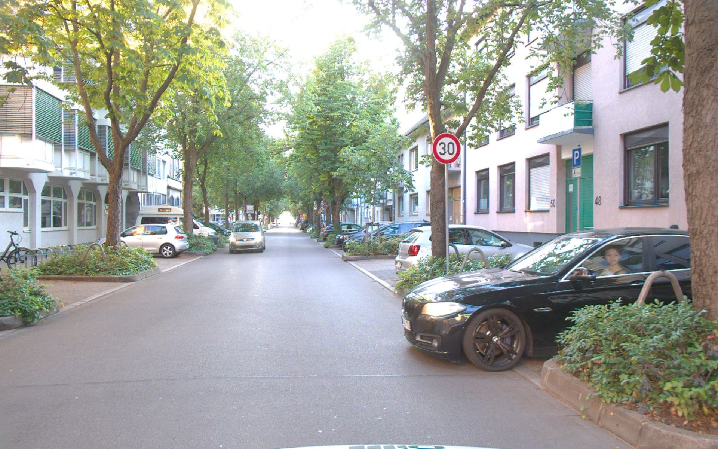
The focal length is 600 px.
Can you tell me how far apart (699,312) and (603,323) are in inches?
30.9

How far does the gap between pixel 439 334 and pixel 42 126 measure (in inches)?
871

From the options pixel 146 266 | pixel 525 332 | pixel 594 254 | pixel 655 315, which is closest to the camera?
pixel 655 315

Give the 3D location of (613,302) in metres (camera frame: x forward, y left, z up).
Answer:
(5.48, -2.26, -0.71)

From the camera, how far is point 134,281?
16.4 metres

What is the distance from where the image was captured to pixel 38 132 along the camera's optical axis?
76.1 feet

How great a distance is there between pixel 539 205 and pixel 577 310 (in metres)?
17.2

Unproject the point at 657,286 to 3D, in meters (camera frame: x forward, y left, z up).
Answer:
(6.67, -3.23, -0.69)

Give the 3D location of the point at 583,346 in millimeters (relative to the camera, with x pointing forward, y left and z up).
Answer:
(5362, -1943, -1062)

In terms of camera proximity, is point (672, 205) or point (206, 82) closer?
point (672, 205)

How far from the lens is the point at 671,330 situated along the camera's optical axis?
216 inches

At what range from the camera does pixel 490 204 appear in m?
27.5

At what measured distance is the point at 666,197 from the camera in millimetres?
14909

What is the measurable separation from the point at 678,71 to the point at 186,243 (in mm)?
21201

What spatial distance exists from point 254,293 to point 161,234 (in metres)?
15.9

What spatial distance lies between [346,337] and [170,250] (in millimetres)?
21058

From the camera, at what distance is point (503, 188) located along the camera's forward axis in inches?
1035

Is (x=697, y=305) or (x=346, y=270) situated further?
(x=346, y=270)

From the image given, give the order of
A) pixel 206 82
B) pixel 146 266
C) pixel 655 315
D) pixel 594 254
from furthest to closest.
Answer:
pixel 206 82
pixel 146 266
pixel 594 254
pixel 655 315

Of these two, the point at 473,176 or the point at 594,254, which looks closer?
the point at 594,254

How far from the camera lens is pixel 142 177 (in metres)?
39.6

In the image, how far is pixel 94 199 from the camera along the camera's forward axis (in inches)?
1372

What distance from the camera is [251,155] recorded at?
42.1 meters
